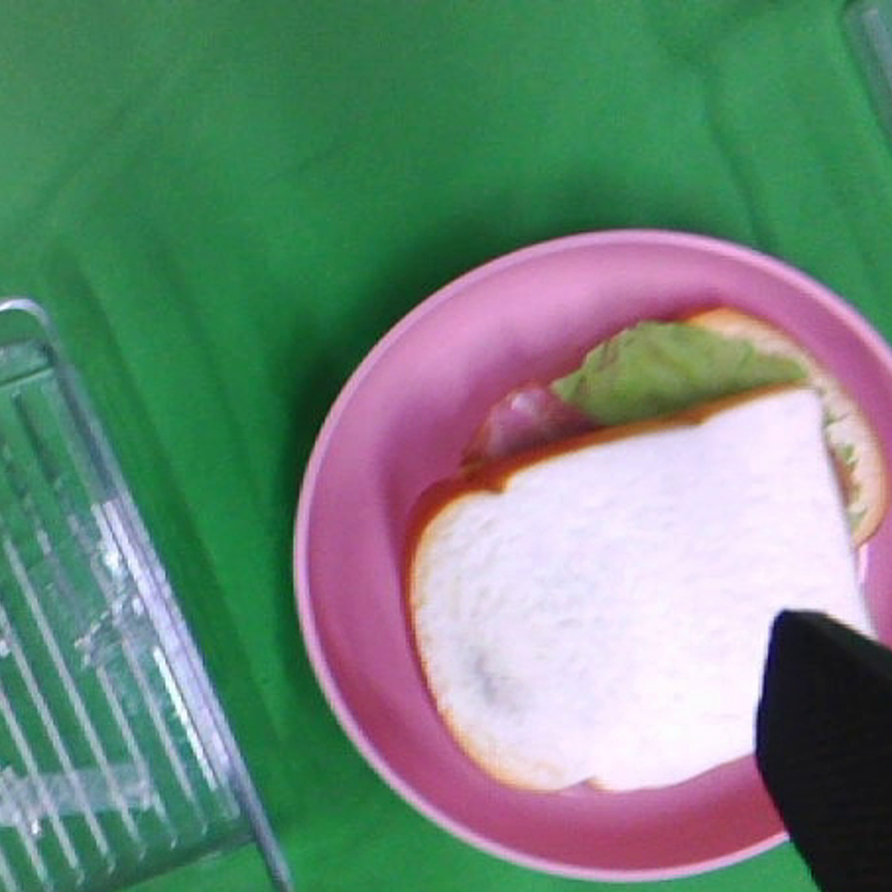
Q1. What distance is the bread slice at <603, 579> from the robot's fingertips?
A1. 179 millimeters.

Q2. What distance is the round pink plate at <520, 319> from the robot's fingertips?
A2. 214 millimeters.

